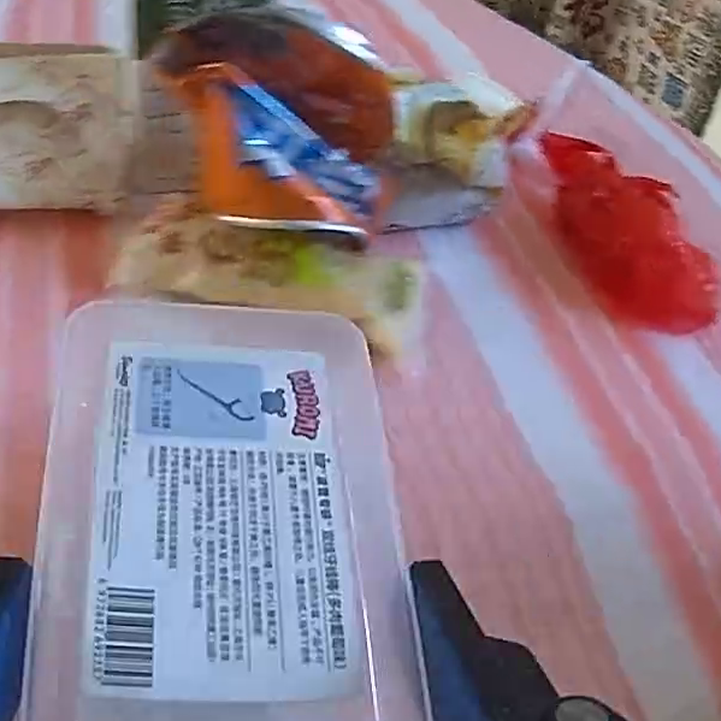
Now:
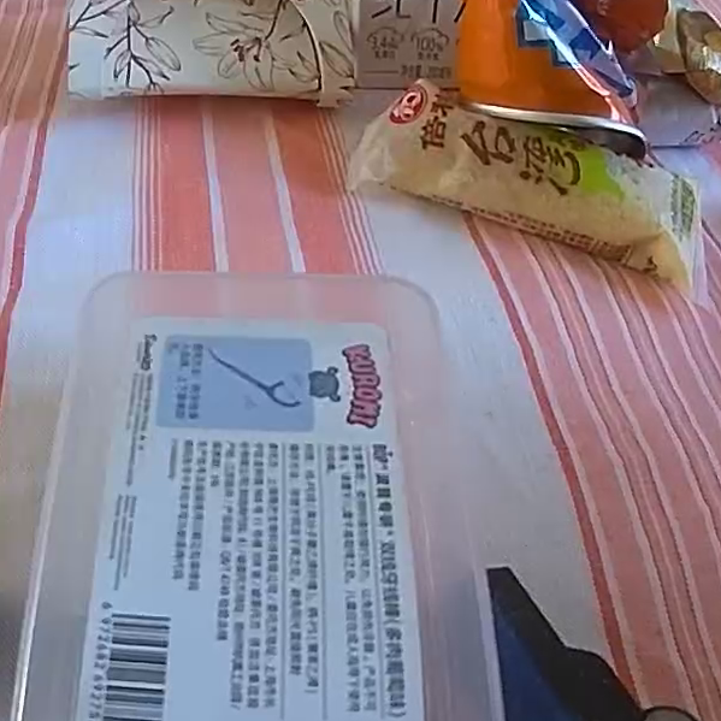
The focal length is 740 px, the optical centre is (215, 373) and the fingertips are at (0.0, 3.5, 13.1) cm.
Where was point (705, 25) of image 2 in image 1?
[461, 115]
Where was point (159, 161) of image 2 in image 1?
out of view
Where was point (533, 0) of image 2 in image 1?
[258, 124]
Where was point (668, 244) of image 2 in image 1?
[379, 324]
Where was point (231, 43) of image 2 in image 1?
[27, 164]
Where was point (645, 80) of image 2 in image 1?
[401, 171]
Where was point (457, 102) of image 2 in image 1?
[198, 212]
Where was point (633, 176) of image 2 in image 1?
[348, 266]
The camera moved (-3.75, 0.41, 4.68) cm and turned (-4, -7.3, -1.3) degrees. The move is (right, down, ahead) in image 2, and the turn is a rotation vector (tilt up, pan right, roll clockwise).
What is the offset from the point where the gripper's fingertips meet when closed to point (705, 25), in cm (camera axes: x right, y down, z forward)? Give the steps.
Match in image 1: (461, 115)
Lens distortion: too large to triangulate
Depth by eye ≈ 17.9 cm
Right of the camera ≈ 15.7 cm
Down from the camera ≈ -11.1 cm
From the fingertips = (right, down, depth) - fingertips = (15.7, -11.1, 17.9) - (0.0, 3.5, 13.1) = (15.7, -14.6, 4.8) cm
Between the fingers? no
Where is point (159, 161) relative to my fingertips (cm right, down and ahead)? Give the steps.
Match in image 1: out of view, so can't triangulate
Depth by eye ≈ 20.1 cm
Right of the camera ≈ -1.6 cm
Down from the camera ≈ -5.9 cm
From the fingertips = (right, down, depth) - fingertips = (-1.6, -5.9, 20.1) - (0.0, 3.5, 13.1) = (-1.6, -9.4, 7.0) cm
Between the fingers? no
